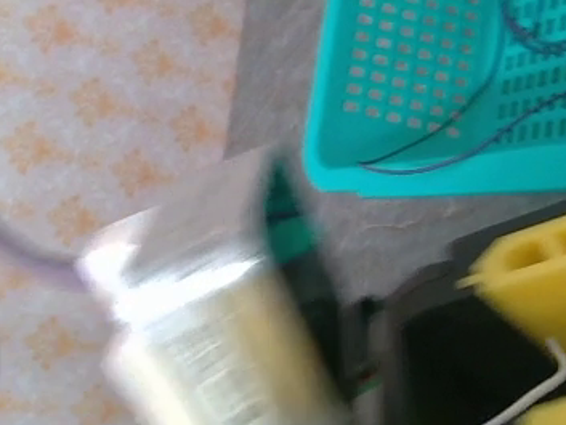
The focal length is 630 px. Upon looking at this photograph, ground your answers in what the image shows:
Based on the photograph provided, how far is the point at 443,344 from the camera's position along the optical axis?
146 millimetres

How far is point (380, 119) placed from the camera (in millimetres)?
371

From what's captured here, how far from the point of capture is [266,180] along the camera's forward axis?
118 millimetres

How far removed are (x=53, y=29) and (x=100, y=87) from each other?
0.080 metres

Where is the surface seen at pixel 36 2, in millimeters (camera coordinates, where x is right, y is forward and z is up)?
(-280, 718, 237)

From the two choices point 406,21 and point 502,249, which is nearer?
point 502,249

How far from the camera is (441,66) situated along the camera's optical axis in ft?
1.261

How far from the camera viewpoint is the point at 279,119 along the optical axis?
649 millimetres

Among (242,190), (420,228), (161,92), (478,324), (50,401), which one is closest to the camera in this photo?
(242,190)

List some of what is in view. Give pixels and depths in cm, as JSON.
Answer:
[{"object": "pale cylinder", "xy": [214, 337], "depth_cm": 10.3}]

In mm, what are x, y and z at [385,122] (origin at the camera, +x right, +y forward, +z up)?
(60, 372, 52)

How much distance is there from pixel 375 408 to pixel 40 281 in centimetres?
62.8

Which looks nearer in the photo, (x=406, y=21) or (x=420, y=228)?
(x=406, y=21)

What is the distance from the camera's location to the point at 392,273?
441 mm

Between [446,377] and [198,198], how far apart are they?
7.3cm

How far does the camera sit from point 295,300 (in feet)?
0.368

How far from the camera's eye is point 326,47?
36.9 centimetres

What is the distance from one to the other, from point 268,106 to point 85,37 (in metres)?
0.243
